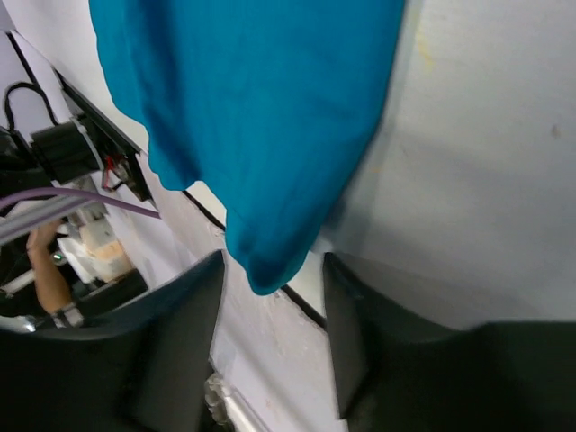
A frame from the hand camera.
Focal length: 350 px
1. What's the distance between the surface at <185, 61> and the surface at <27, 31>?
19.3 inches
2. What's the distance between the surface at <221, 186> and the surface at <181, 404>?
4.6 inches
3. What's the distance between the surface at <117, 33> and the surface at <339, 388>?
8.3 inches
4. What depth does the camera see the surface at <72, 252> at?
33.7 inches
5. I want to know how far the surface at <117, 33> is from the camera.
7.7 inches
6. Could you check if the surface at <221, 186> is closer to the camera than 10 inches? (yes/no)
Yes
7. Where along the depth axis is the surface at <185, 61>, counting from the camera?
6.2 inches
